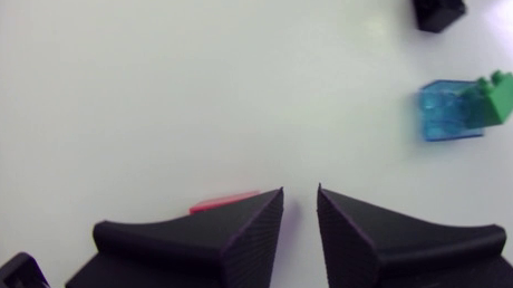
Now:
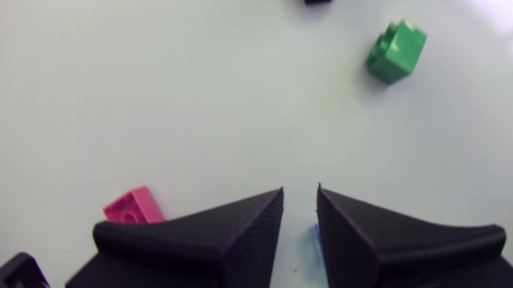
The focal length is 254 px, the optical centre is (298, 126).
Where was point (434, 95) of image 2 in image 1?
[506, 146]
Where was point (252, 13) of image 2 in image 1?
[364, 20]
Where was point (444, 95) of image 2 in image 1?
[512, 148]
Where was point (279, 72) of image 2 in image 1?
[386, 92]
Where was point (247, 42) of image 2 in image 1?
[356, 50]
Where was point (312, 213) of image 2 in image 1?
hidden
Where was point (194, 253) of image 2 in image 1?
on the gripper
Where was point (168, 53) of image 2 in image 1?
[260, 35]
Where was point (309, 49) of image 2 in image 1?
[416, 76]
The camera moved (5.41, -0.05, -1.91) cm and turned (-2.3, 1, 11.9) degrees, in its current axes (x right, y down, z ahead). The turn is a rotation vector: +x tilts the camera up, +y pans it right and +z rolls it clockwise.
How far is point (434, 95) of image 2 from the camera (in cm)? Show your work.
Same point in image 1: (506, 146)
Lens distortion: too large to triangulate
Estimated depth ≈ 16.3 cm
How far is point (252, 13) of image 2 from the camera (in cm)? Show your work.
Same point in image 1: (364, 20)
Lens distortion: too large to triangulate
Estimated depth ≈ 15.9 cm
